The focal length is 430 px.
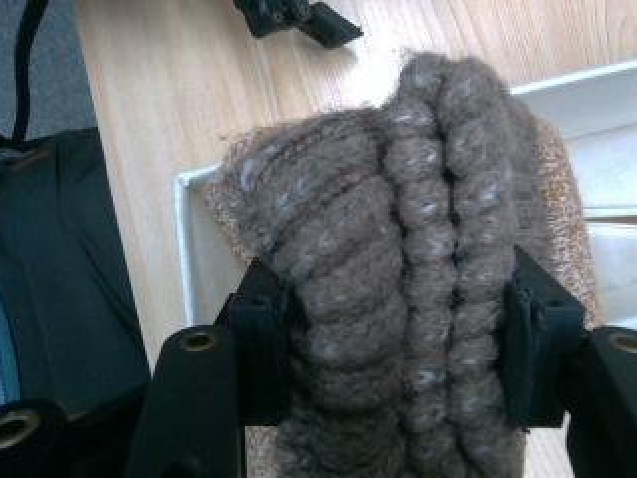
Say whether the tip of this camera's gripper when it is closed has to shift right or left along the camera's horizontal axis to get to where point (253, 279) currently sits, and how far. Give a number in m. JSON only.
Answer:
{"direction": "left", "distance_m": 0.029}

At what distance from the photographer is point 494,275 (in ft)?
0.267

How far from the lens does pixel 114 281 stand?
1.119ft

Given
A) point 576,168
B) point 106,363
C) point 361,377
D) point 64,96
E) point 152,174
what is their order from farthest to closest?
1. point 64,96
2. point 106,363
3. point 152,174
4. point 576,168
5. point 361,377

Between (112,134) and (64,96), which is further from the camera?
(64,96)

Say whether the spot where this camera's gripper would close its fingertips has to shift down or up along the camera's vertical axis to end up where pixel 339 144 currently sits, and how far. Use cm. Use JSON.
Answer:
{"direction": "up", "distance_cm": 2.5}

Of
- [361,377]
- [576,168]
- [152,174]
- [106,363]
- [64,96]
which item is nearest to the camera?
[361,377]

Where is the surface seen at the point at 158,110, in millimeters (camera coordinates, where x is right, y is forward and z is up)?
(-104, 289, 84)

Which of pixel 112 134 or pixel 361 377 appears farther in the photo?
pixel 112 134

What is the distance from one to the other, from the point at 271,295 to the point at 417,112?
0.045 metres

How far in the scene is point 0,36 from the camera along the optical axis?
1.020 metres

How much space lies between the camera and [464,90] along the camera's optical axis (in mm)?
82

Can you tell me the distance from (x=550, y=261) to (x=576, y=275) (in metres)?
0.013

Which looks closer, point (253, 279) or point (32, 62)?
point (253, 279)

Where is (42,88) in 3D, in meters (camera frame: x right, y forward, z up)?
(-0.608, 0.994, 0.333)

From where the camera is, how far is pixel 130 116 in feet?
0.949

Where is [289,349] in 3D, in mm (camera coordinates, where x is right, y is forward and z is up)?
(-5, 83, -21)

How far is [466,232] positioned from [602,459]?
0.139 feet

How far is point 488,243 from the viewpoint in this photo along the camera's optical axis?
82mm

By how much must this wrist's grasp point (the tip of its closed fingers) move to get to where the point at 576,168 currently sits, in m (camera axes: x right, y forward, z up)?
(0.143, 0.145, 0.050)

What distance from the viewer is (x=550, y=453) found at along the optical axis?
0.245 metres

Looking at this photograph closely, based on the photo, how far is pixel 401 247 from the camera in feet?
0.277

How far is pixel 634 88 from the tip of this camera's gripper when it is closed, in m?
0.179

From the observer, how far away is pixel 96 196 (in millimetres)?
356

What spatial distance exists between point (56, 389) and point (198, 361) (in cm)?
31.6

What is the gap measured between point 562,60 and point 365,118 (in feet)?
0.865

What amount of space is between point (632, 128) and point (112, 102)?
333 millimetres
